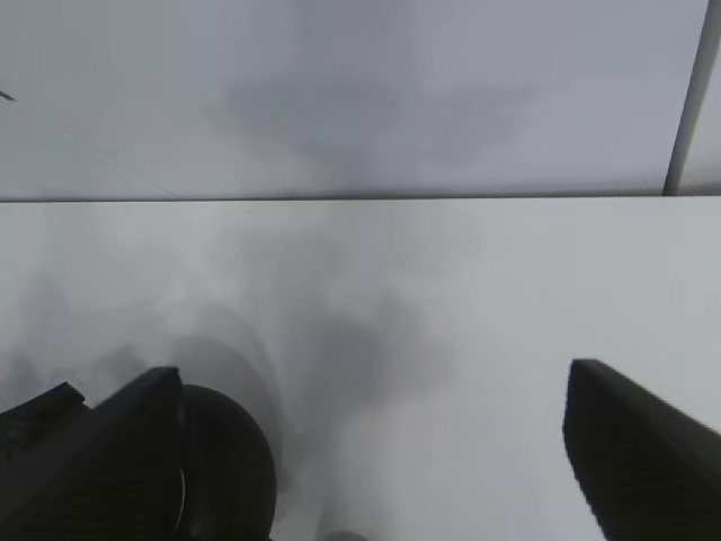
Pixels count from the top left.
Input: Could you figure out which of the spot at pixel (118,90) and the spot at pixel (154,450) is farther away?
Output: the spot at pixel (118,90)
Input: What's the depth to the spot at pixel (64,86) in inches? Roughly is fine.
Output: 15 in
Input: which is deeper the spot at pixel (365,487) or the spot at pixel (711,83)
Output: the spot at pixel (365,487)
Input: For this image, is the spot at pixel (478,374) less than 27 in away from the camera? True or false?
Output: true
